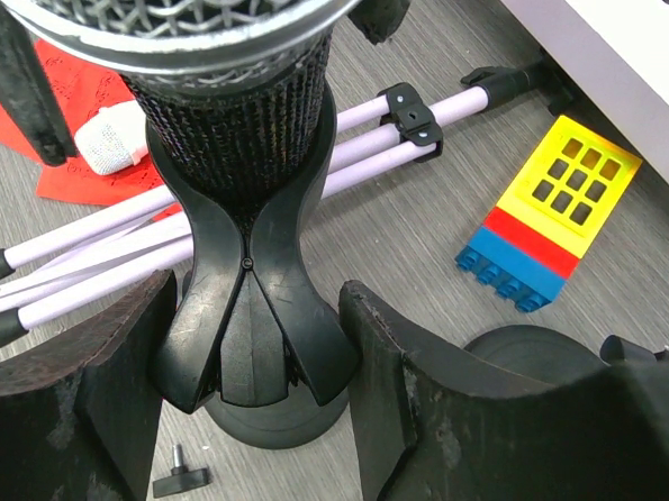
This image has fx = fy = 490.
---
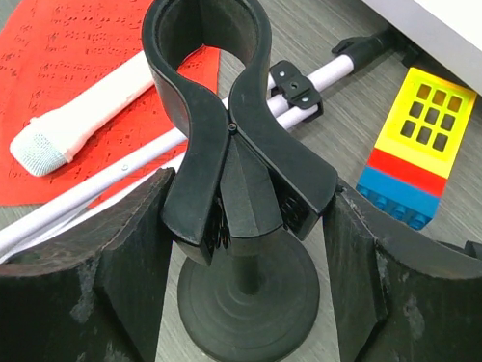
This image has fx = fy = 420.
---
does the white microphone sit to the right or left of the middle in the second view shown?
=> left
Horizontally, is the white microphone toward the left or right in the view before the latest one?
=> left
